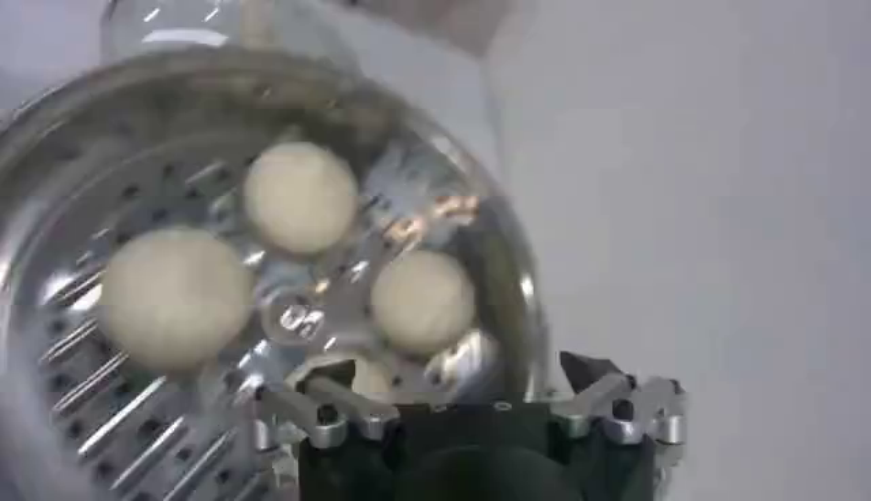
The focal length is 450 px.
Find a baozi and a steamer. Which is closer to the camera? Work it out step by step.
Baozi: at (302, 195), depth ≈ 27.1 cm
Steamer: at (55, 150), depth ≈ 21.6 cm
Depths: 21.6 < 27.1
Answer: steamer
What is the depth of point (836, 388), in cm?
30.5
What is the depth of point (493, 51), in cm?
74.9
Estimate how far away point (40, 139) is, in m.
0.200
